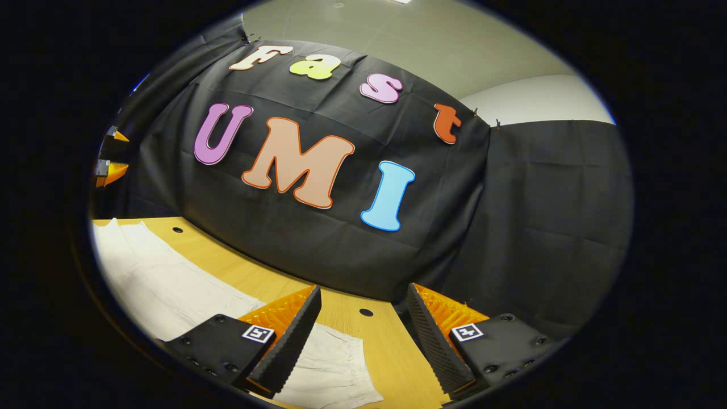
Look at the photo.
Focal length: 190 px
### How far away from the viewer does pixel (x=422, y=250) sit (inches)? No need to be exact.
28 inches

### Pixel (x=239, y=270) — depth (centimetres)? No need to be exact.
44 centimetres

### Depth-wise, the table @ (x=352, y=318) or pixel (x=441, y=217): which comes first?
the table @ (x=352, y=318)

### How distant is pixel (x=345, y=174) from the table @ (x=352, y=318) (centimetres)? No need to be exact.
54 centimetres

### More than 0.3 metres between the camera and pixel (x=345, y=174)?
yep

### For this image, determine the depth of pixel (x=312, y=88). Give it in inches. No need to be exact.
20 inches

